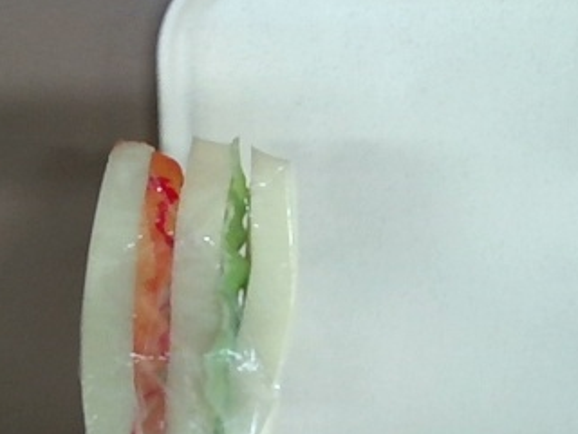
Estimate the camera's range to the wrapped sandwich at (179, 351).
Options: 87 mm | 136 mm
136 mm
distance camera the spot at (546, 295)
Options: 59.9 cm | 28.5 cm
28.5 cm
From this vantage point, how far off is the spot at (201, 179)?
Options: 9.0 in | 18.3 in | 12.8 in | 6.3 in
6.3 in
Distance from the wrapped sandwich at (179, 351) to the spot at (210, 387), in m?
0.009 m
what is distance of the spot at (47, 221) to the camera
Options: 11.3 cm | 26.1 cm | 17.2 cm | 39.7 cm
26.1 cm
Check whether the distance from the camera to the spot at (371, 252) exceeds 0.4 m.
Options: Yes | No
No
